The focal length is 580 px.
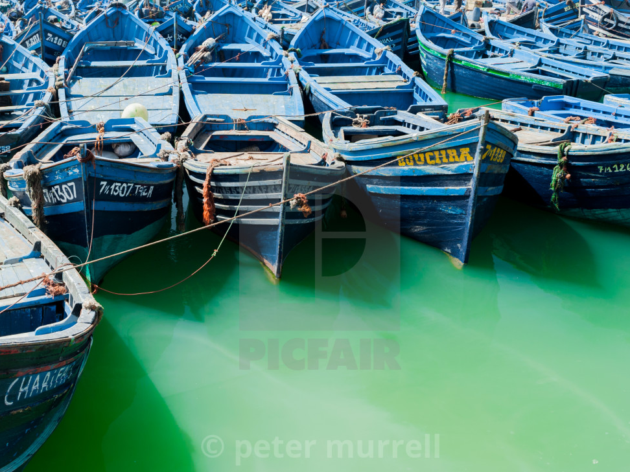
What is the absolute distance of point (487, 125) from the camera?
750cm

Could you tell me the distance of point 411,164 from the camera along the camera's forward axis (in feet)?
27.0

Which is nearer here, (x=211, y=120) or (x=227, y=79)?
(x=211, y=120)

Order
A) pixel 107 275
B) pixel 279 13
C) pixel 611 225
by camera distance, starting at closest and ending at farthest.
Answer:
pixel 107 275 < pixel 611 225 < pixel 279 13

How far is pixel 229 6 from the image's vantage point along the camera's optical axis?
15.2 metres

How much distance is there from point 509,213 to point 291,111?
4476 millimetres

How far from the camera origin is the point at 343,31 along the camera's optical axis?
15470mm

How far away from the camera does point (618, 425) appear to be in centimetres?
610

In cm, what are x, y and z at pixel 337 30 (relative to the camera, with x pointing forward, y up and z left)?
(1555, 553, -60)

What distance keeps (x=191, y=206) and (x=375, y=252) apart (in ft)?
11.3

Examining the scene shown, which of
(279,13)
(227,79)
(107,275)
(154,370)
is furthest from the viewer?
(279,13)

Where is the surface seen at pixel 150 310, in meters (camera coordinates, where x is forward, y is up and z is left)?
(7.59, -0.97, 2.16)

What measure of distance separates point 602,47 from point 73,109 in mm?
14352

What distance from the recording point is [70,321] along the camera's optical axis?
5.17 m

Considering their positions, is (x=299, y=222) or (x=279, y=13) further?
(x=279, y=13)

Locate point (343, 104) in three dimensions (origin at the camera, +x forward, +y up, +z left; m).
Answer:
(10.83, 2.47, -0.54)

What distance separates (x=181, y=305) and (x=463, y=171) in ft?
13.8

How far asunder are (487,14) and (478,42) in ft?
8.73

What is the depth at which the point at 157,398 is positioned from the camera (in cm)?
629

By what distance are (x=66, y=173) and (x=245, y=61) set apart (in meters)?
8.42

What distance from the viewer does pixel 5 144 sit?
9609 millimetres

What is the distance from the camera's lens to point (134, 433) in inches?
232

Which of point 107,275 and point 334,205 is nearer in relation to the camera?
point 107,275
